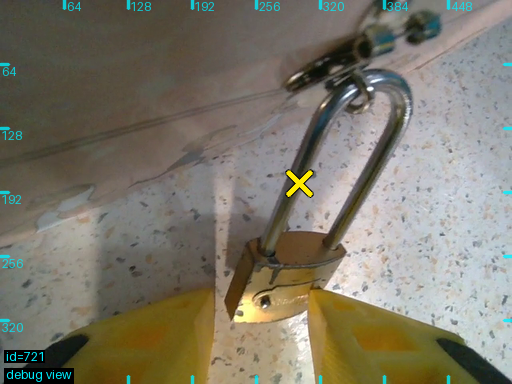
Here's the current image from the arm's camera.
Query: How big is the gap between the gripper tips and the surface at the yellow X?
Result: ~0.05 m.
